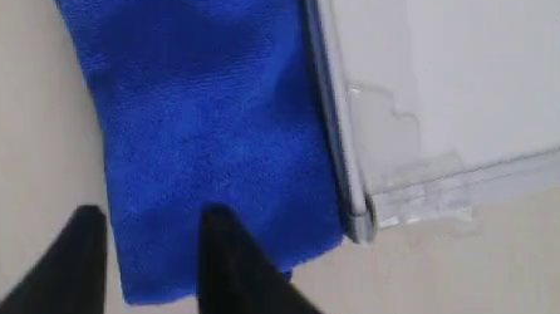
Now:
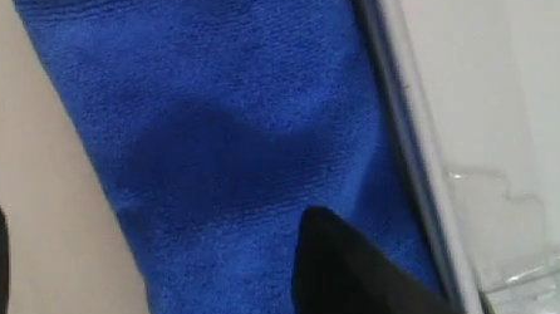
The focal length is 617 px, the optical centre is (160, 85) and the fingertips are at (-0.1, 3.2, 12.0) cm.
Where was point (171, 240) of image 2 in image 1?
[130, 95]
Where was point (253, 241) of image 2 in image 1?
[193, 103]
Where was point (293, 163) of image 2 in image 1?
[229, 44]
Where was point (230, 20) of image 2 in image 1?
out of view
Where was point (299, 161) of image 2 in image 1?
[234, 43]
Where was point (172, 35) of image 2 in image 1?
out of view
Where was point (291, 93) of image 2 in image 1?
out of view
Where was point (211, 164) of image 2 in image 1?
[167, 38]
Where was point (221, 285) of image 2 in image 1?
[165, 140]
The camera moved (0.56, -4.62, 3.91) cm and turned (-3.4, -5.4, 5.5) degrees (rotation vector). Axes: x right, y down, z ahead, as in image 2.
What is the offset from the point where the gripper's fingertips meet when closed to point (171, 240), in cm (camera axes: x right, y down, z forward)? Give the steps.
In image 1: (130, 95)
Lens distortion: small
With the camera's turn undone = (130, 95) rotated by (3.4, 5.4, -5.5) degrees = (187, 58)
Shift in y = 58 − 240 = -182 px
Pixels from centre = 58 − 85 = -27 px
Depth = (focal length × move down − pixels from centre × move ahead) ÷ shift = (617 × (-4.62) − (-27) × 3.91) ÷ (-182) = (-2850.54 − (-105.57)) ÷ (-182) = -2744.97 ÷ (-182) = 15.1 cm
Right of the camera = (x − centre x) × depth ÷ focal length = (171 − 160) × 15.1 ÷ 617 = 0.3 cm
Down from the camera = (y − centre y) × depth ÷ focal length = (240 − 85) × 15.1 ÷ 617 = 3.8 cm
From the fingertips = (right, down, depth) − fingertips = (0.3, 3.8, 15.1) − (-0.1, 3.2, 12.0) = (0.4, 0.6, 3.1) cm
Between the fingers? no
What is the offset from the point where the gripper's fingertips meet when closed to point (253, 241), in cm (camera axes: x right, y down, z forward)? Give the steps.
In image 1: (193, 103)
Lens distortion: small
With the camera's turn undone = (193, 103) rotated by (3.4, 5.4, -5.5) degrees = (252, 60)
Shift in y = 60 − 241 = -181 px
Pixels from centre = 60 − 85 = -25 px
Depth = (focal length × move down − pixels from centre × move ahead) ÷ shift = (617 × (-4.62) − (-25) × 3.91) ÷ (-181) = (-2850.54 − (-97.75)) ÷ (-181) = -2752.79 ÷ (-181) = 15.2 cm
Right of the camera = (x − centre x) × depth ÷ focal length = (253 − 160) × 15.2 ÷ 617 = 2.3 cm
Down from the camera = (y − centre y) × depth ÷ focal length = (241 − 85) × 15.2 ÷ 617 = 3.8 cm
From the fingertips = (right, down, depth) − fingertips = (2.3, 3.8, 15.2) − (-0.1, 3.2, 12.0) = (2.4, 0.6, 3.2) cm
Between the fingers? no
